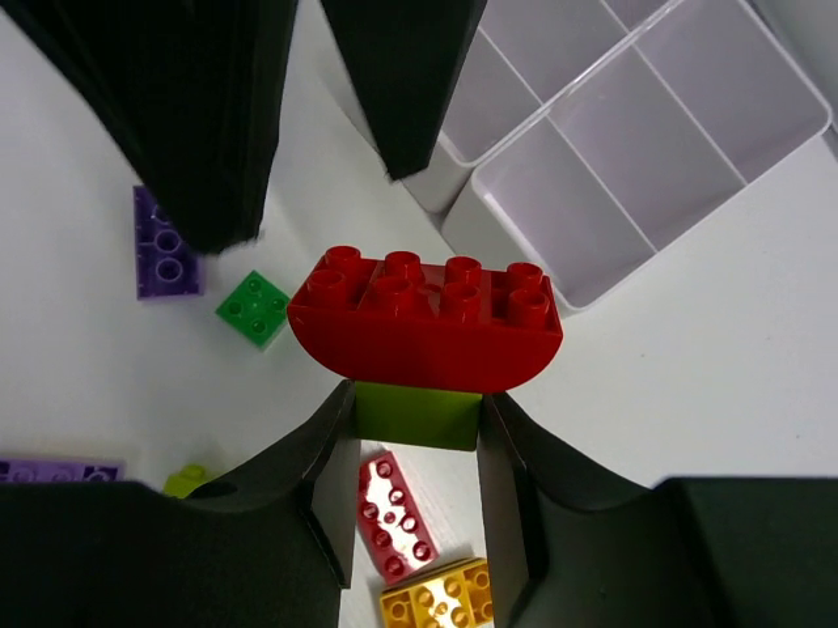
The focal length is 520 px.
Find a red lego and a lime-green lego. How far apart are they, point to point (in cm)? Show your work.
Red lego: pixel (402, 321), depth: about 11.5 cm
Lime-green lego: pixel (423, 418), depth: about 13.2 cm
Difference across the image: about 2.5 cm
Depth difference = 13.2 - 11.5 = 1.7 cm
Distance = sqrt(difference across the image^2 + depth difference^2) = sqrt(2.5^2 + 1.7^2) = 3.0 cm
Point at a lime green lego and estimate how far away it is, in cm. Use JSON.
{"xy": [181, 483], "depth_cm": 24.3}
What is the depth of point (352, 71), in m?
0.153
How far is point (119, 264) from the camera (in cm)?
28.2
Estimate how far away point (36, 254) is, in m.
0.273
